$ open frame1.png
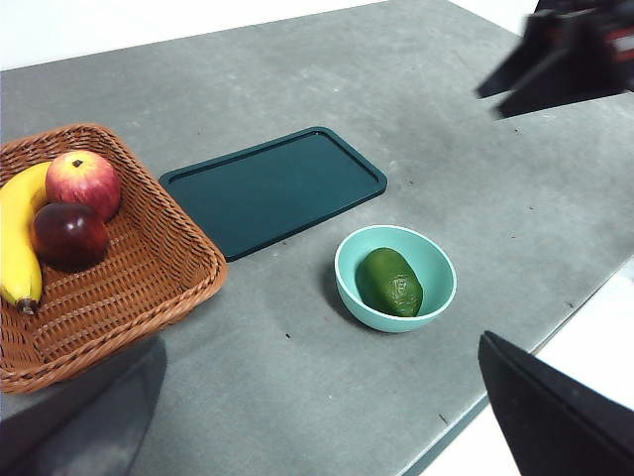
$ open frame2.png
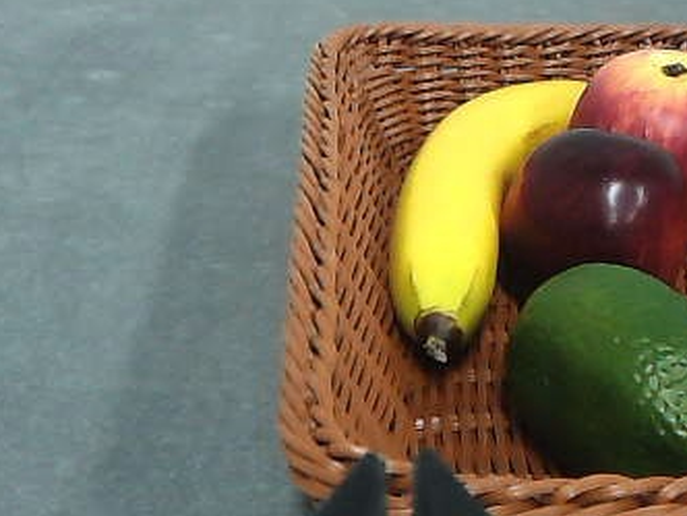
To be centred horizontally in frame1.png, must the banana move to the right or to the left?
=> Right.
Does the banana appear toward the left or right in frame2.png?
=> Right.
